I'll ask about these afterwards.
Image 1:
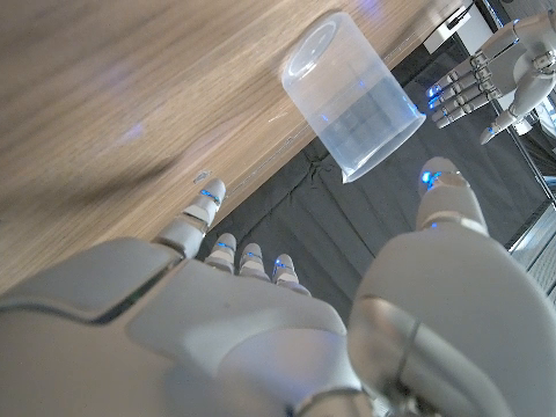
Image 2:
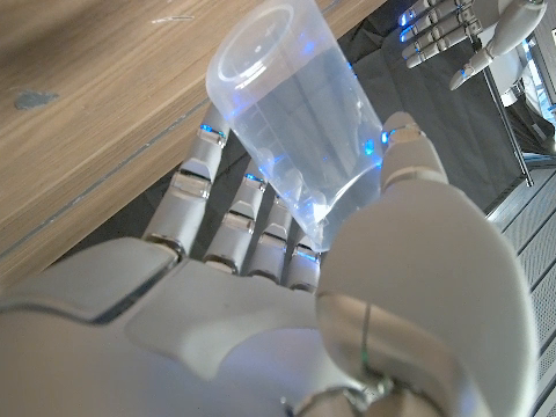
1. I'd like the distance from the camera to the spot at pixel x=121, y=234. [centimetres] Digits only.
71.7
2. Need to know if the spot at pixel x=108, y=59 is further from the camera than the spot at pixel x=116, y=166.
No
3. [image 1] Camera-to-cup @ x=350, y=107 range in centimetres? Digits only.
17.7
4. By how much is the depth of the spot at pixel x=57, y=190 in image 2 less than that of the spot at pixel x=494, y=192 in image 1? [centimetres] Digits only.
63.0
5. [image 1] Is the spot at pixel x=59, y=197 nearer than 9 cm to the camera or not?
No
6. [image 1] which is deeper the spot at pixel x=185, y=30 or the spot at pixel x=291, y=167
spot at pixel x=291, y=167
